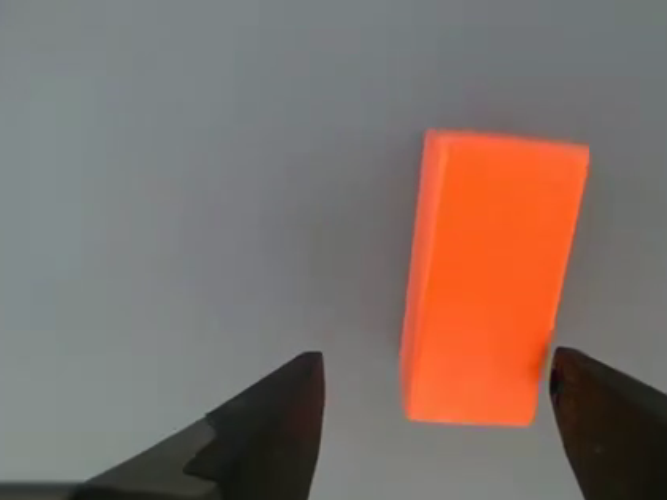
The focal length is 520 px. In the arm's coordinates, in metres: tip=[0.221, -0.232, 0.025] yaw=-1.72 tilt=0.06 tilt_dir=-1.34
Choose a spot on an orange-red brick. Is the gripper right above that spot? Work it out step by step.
Orange-red brick: at (494, 278)
Where the gripper would land: (431, 359)
Gap right in the picture ≈ 0.013 m
Gap up in the picture ≈ 0.019 m
Picture right, in the arm's axes = (cos(yaw), sin(yaw)) = (cos(-1.72), sin(-1.72)) = (-0.149, -0.989)
Picture up, in the arm's axes = (-sin(yaw), cos(yaw)) = (0.989, -0.149)
Move = gap right · picture right + gap up · picture up = 0.013 · (-0.149, -0.989) + 0.019 · (0.989, -0.149) = (0.017, -0.016) m
New position = tip + move = (0.221, -0.232) + (0.017, -0.016) = (0.238, -0.248) m
Length of the move = √(0.017² + (-0.016)²) = 0.023 m
Lined up (within 0.02 m)? 0.023 ≥ 0.02, so no
